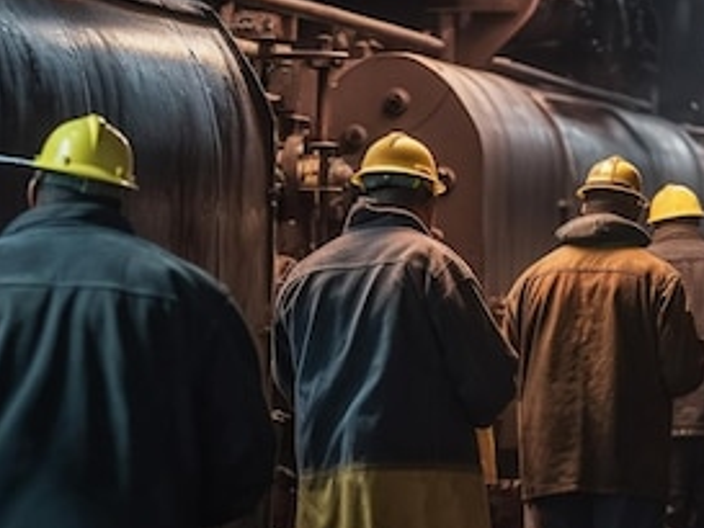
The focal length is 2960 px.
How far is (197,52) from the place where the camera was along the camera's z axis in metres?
10.5

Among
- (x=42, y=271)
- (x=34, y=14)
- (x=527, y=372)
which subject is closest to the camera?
(x=42, y=271)

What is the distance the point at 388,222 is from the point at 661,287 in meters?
1.72

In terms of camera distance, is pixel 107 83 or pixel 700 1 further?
pixel 700 1

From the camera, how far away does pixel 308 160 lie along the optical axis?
41.1ft

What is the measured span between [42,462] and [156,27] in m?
3.43

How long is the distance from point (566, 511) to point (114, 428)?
4166 mm

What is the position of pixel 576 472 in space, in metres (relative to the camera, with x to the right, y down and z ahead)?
(0.82, 0.77, 10.84)

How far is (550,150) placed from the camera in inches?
609

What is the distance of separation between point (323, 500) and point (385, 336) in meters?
0.55

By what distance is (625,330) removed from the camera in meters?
11.0

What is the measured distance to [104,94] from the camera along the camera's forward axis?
9376mm

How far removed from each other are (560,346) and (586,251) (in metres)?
0.43

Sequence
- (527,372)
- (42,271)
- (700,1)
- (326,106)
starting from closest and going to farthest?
(42,271)
(527,372)
(326,106)
(700,1)

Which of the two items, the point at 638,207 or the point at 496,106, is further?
the point at 496,106

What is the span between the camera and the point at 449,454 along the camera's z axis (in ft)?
30.5

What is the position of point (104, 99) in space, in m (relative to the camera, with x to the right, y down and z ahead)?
(-0.78, -0.52, 9.35)

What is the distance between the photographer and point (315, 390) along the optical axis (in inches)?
371

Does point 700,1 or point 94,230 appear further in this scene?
point 700,1

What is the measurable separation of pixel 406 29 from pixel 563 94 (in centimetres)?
249

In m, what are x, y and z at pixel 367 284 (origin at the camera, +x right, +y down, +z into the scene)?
(0.05, 0.07, 9.38)

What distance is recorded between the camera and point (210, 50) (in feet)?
34.9

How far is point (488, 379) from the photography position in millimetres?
9318
